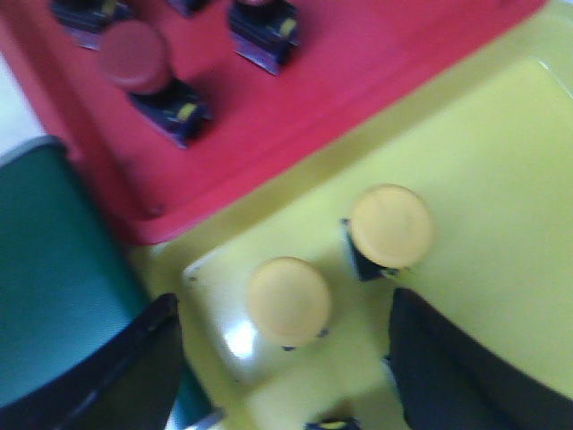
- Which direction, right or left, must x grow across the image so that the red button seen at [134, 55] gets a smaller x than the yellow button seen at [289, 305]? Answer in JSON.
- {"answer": "right"}
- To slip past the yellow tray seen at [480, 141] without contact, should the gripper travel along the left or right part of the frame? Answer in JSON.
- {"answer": "left"}
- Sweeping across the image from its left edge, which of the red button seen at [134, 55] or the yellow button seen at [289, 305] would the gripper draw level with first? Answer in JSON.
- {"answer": "the red button"}
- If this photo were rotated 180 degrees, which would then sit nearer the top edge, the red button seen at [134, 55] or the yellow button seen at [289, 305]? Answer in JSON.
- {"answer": "the yellow button"}
